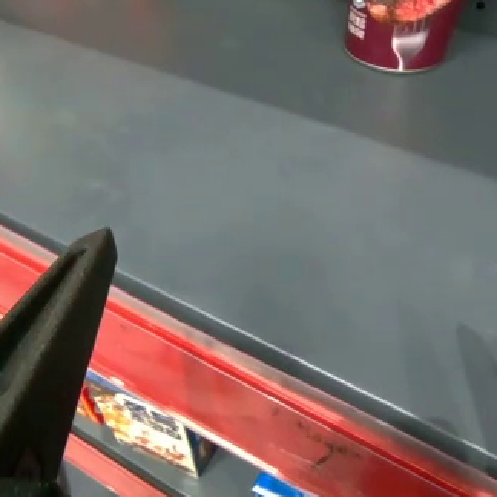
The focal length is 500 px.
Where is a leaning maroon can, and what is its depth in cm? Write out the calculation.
Position in the image: (401, 23)
Endpoints: (347, 29), (453, 29)
Apparent size = 453 − 347 = 106 px
Physical size ≈ 7.3 cm
Distance from the camera = focal length × physical size ÷ apparent size = 500 × 7.3 ÷ 106 = 34.4 cm
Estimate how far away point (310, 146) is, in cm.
29.4
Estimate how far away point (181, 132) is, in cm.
30.2
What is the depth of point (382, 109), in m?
0.32
